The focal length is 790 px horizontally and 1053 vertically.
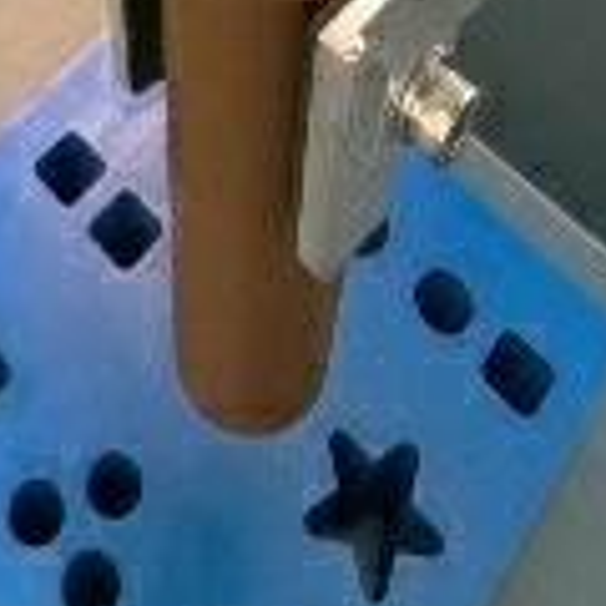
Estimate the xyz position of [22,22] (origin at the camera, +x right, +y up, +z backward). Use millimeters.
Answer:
(-149, 112, -402)

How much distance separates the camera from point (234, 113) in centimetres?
12.6

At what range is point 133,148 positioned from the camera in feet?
1.04

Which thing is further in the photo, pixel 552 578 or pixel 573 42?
pixel 573 42

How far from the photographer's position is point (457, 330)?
1.059 ft

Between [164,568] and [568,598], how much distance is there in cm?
16.6

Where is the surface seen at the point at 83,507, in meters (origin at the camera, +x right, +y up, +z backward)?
(-0.072, -0.051, -0.254)

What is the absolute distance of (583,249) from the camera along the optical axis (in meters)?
0.40

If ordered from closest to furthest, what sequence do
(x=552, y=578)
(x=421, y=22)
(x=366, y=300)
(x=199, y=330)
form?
(x=421, y=22)
(x=199, y=330)
(x=366, y=300)
(x=552, y=578)

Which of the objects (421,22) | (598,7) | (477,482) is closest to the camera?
(421,22)

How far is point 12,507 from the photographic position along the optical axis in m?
0.25

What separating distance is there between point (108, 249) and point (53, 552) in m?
0.10

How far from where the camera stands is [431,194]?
1.086 ft

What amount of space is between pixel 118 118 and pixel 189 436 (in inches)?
4.43

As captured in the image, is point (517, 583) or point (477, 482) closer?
point (477, 482)

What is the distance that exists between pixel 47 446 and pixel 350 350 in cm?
11.1

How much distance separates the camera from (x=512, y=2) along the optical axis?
1.224ft

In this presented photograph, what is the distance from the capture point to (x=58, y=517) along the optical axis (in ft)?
0.87

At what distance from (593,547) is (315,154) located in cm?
26.2

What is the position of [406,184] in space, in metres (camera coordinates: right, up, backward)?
(0.042, 0.037, -0.332)

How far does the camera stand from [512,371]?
31.9 cm

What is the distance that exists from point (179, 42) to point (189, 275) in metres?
0.04
